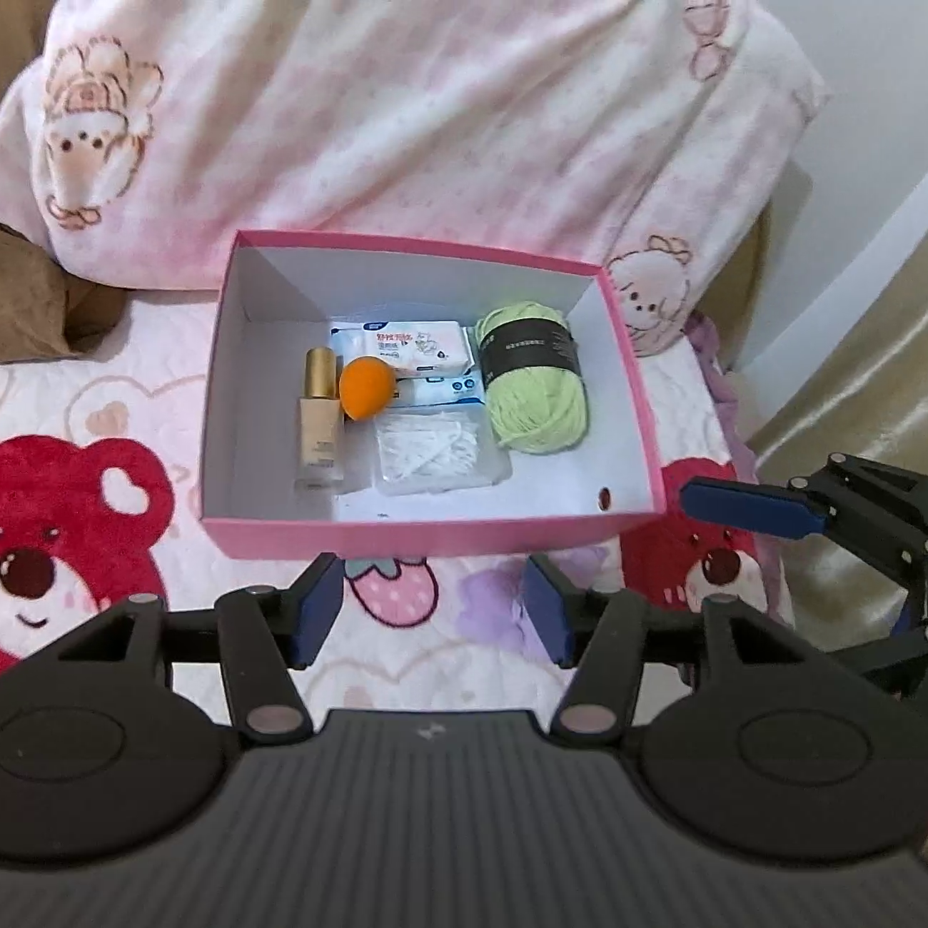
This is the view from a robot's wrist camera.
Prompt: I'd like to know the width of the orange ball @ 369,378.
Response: About 1.5 in, judging by the image.

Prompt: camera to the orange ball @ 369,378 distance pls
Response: 14.1 in or so.

